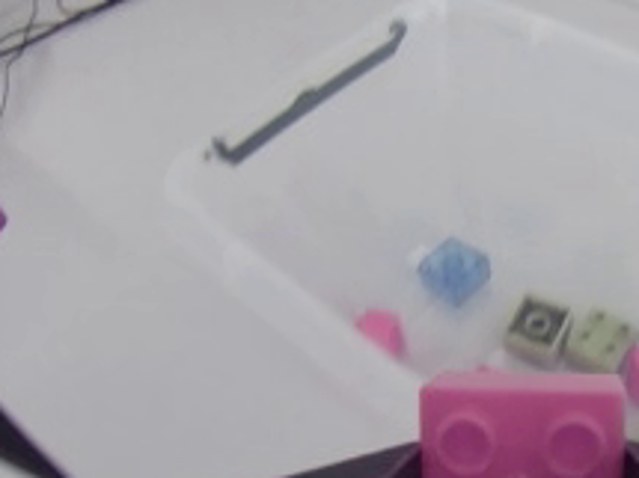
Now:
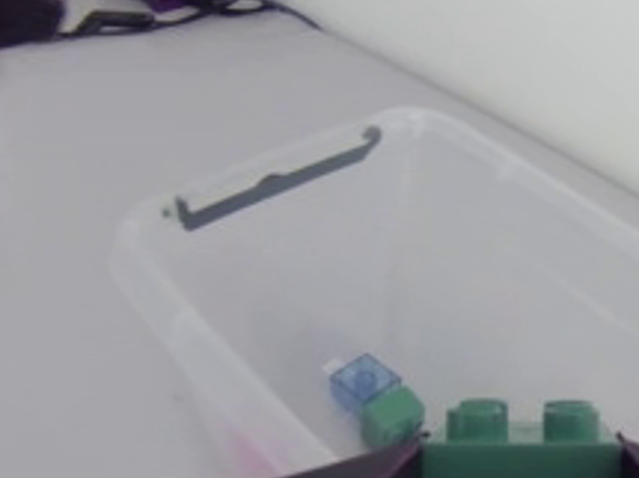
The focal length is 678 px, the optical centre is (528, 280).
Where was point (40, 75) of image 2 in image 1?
[87, 50]
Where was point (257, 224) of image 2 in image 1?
[302, 142]
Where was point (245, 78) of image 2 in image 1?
out of view
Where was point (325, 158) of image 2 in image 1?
[355, 62]
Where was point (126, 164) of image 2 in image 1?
[186, 110]
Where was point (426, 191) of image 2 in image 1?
[466, 69]
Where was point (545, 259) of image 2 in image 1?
[594, 114]
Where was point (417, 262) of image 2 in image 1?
[475, 140]
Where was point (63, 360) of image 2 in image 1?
[161, 312]
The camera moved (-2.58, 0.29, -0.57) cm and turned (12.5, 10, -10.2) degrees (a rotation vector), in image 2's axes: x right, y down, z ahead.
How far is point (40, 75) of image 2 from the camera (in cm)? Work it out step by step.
Same point in image 1: (87, 50)
Lens distortion: too large to triangulate
Estimated depth ≈ 62.3 cm
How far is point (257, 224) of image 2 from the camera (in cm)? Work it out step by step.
Same point in image 1: (302, 142)
Lens distortion: too large to triangulate
Estimated depth ≈ 30.2 cm
